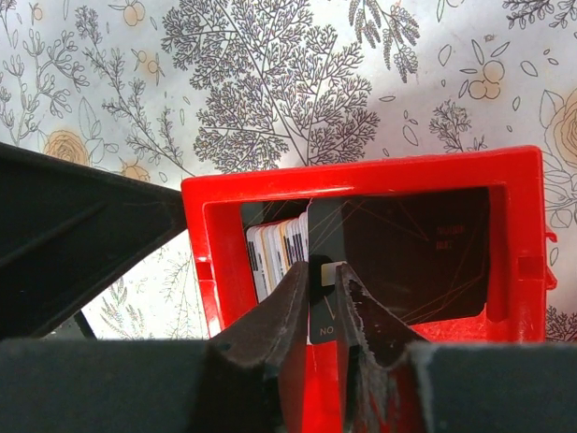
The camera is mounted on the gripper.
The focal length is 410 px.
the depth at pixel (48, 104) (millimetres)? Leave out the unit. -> 273
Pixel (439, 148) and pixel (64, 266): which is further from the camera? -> pixel (439, 148)
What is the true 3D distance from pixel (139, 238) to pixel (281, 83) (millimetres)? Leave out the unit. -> 108
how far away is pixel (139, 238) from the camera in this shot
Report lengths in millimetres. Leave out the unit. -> 150
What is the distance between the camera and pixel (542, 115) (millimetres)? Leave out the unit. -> 166
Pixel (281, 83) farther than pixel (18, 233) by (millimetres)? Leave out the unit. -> 82
